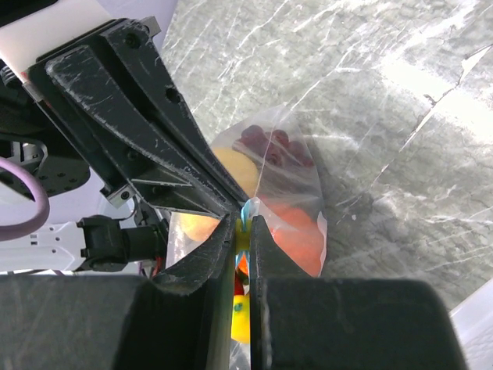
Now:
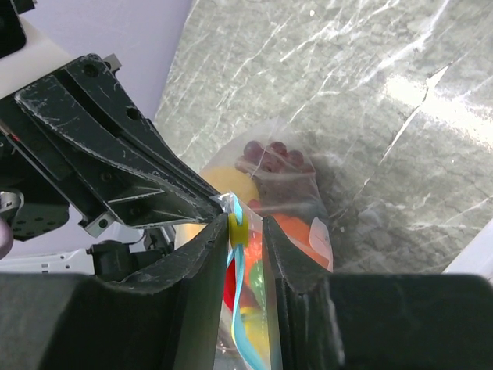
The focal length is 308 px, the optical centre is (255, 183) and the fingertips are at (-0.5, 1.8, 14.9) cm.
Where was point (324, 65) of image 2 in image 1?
[344, 38]
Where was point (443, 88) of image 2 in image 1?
[481, 72]
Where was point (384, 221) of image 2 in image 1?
[401, 212]
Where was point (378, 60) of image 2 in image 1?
[407, 36]
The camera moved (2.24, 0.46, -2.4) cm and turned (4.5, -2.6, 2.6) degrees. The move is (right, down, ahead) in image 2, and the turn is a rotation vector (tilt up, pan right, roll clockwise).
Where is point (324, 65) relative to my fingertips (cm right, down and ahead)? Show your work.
In image 1: (344, 38)
Lens distortion: small
Without the rotation = (344, 38) rotated by (-4.5, 2.6, -2.6) degrees = (350, 61)
Parallax in x = 350 − 324 = 26 px
Pixels from centre = 350 − 255 = 95 px
Depth = (focal length × move right − pixels from centre × move ahead) / parallax = (308 × 2.24 − 95 × (-2.4)) / 26 = (689.92 − (-228)) / 26 = 917.92 / 26 = 35.3 cm
Right of the camera = (x − centre x) × depth / focal length = (324 − 255) × 35.3 / 308 = 7.9 cm
Down from the camera = (y − centre y) × depth / focal length = (65 − 183) × 35.3 / 308 = -13.5 cm
Offset = (right, down, depth) − fingertips = (7.9, -13.5, 35.3) − (-0.5, 1.8, 14.9) = (8.4, -15.3, 20.4) cm
Would the fingertips close on that exact spot? no
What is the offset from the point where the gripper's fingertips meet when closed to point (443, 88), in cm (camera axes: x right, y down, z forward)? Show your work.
In image 1: (481, 72)
Lens distortion: small
Without the rotation = (481, 72) rotated by (-4.5, 2.6, -2.6) degrees = (492, 85)
Parallax in x = 492 − 443 = 49 px
Pixels from centre = 492 − 255 = 237 px
Depth = (focal length × move right − pixels from centre × move ahead) / parallax = (308 × 2.24 − 237 × (-2.4)) / 49 = (689.92 − (-568.8)) / 49 = 1258.72 / 49 = 25.7 cm
Right of the camera ≈ 15.9 cm
Down from the camera ≈ -8.0 cm
Offset = (right, down, depth) − fingertips = (15.9, -8.0, 25.7) − (-0.5, 1.8, 14.9) = (16.4, -9.8, 10.8) cm
Would the fingertips close on that exact spot? no
